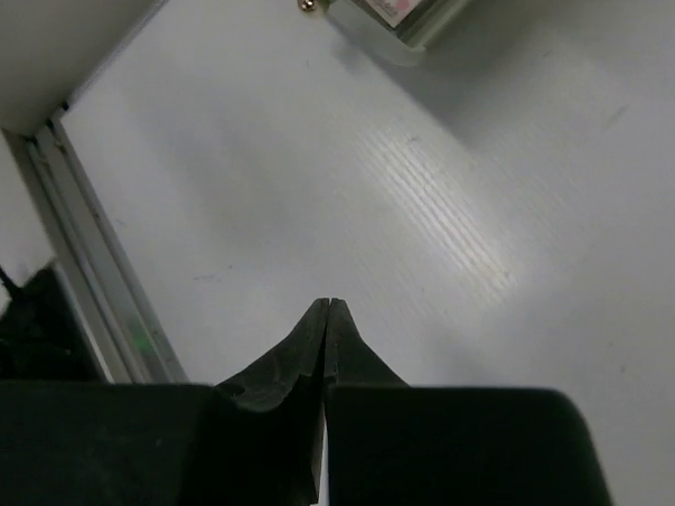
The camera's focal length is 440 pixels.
is point (x=16, y=94) more distant from the lens than point (x=511, y=119)
yes
Depth check: which is nearer the camera, point (x=82, y=18) or point (x=363, y=94)?
point (x=363, y=94)
Checking: how far is point (x=538, y=30) from my camera right now?
302 mm
